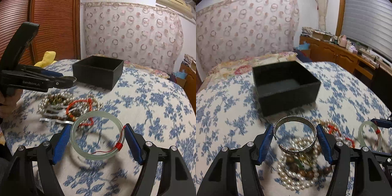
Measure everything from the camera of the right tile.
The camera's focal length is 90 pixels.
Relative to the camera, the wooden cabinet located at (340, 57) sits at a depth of 123.4 centimetres.
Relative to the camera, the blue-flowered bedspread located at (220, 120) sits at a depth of 15.8 centimetres.
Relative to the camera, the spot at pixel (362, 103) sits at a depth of 23.4 centimetres.
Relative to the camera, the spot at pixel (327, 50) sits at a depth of 140.9 centimetres.
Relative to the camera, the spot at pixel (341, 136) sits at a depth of 15.0 centimetres.
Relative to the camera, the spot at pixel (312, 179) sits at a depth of 9.2 centimetres.
